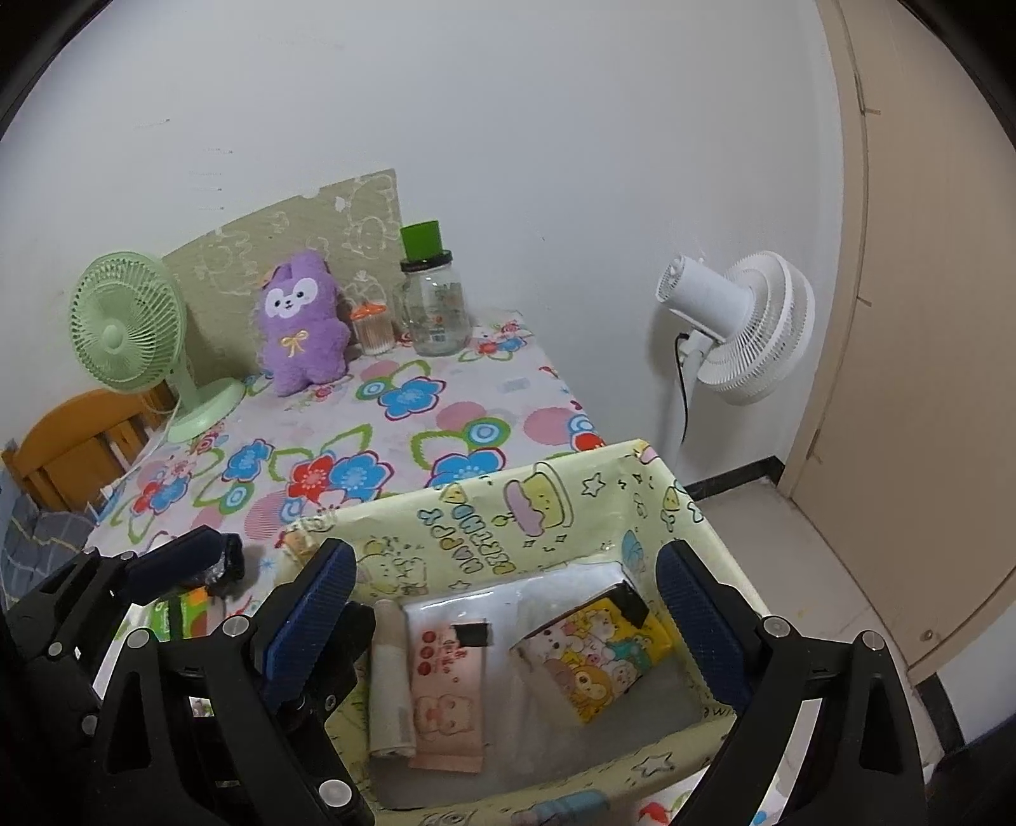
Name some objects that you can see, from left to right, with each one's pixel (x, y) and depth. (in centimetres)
1. purple plush toy: [305, 344], 49.3 cm
2. glass jar: [436, 318], 50.4 cm
3. pink tissue pack: [446, 673], 18.3 cm
4. yellow cartoon package: [580, 662], 15.6 cm
5. white fan: [752, 323], 51.8 cm

